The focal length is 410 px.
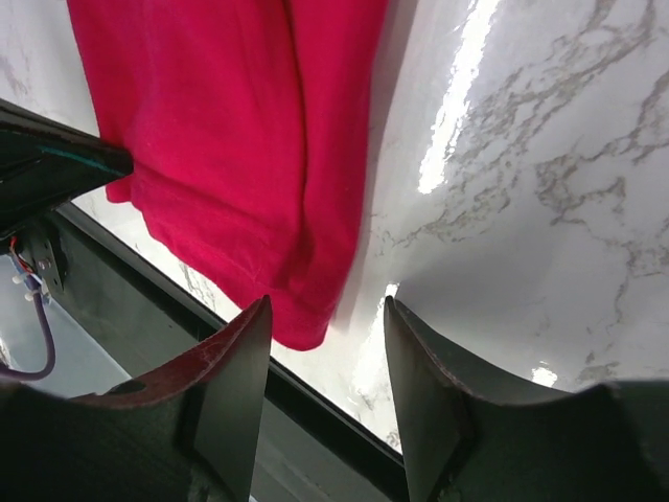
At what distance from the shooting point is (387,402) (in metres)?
0.17

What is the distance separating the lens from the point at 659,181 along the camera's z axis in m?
0.09

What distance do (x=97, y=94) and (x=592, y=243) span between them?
21.7 centimetres

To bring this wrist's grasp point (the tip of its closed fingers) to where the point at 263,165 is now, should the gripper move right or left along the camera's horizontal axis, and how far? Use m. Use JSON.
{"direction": "left", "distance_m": 0.024}

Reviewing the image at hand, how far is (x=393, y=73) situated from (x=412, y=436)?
0.10 m

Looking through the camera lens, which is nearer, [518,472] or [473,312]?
[518,472]

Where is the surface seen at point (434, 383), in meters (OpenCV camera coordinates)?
(0.020, 0.025, 0.078)

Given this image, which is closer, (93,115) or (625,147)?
(625,147)

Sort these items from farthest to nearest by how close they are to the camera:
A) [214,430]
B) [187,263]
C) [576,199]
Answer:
[187,263] > [576,199] > [214,430]

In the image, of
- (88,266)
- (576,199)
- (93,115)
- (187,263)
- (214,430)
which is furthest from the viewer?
(88,266)

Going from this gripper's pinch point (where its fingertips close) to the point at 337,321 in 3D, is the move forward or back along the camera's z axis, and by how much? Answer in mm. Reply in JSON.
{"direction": "forward", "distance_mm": 25}

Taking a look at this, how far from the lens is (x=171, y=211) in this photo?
0.20 m

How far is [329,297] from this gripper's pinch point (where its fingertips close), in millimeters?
9

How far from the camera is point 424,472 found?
0.09 metres

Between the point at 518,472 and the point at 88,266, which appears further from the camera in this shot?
the point at 88,266

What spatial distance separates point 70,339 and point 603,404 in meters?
0.51

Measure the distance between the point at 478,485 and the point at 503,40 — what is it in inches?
3.77

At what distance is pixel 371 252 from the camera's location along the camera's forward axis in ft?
0.48

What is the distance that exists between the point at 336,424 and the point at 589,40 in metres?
0.19

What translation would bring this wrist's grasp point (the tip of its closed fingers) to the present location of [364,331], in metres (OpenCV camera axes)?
(0.015, 0.011, 0.017)

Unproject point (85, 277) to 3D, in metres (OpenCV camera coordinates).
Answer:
(-0.204, 0.021, 0.335)

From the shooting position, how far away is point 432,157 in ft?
0.39

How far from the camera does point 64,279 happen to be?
0.36 metres

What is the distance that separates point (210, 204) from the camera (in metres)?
0.18

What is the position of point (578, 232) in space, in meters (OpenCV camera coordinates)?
(0.063, -0.005, 0.104)

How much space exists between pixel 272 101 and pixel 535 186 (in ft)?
0.28

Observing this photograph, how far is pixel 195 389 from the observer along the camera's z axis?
2.83 inches
